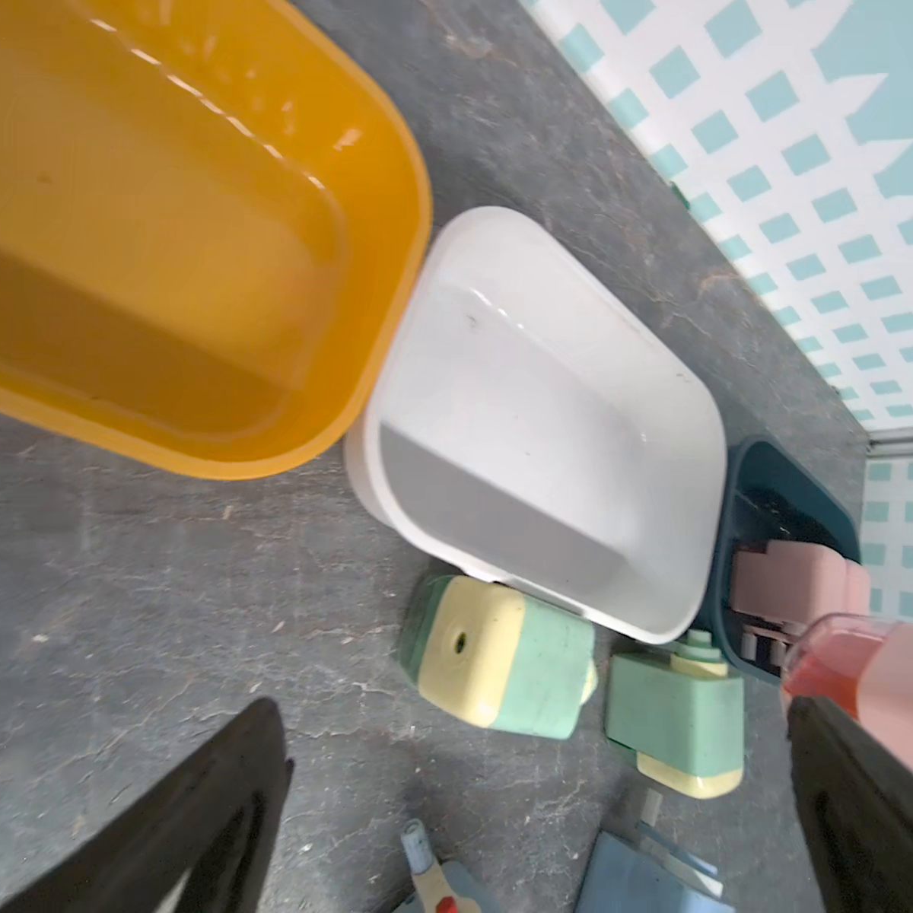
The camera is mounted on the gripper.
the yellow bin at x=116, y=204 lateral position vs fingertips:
left by 0.165 m
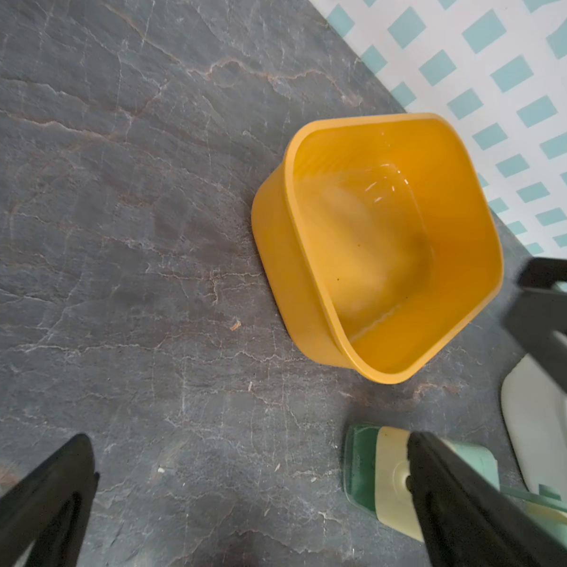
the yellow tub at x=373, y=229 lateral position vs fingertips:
right by 0.124 m
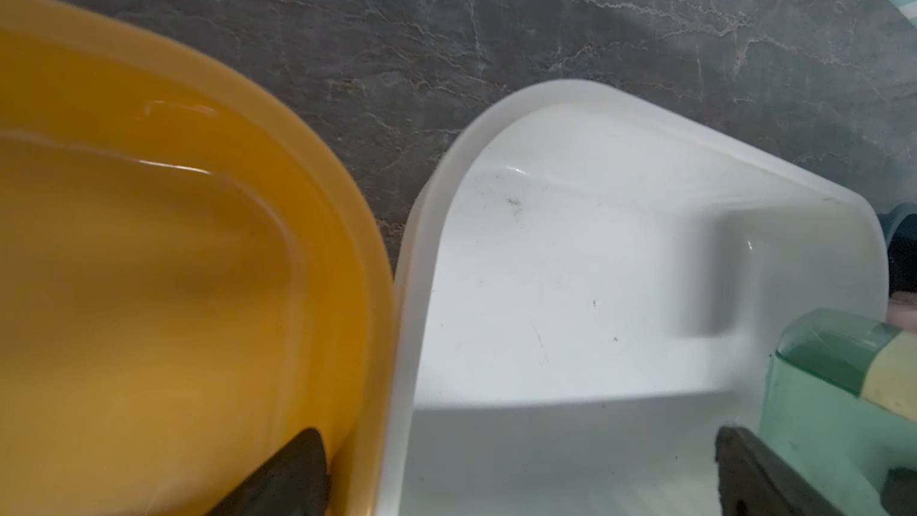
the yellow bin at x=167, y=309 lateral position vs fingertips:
left by 0.100 m
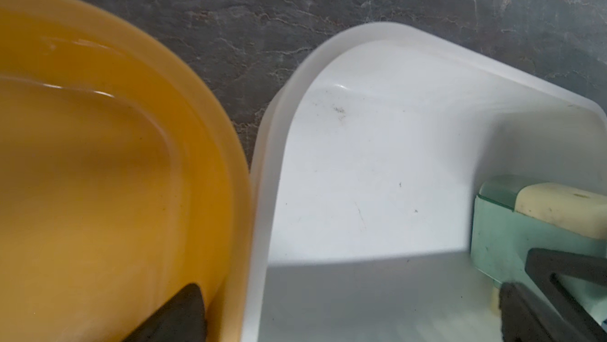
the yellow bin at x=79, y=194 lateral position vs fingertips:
left by 0.101 m
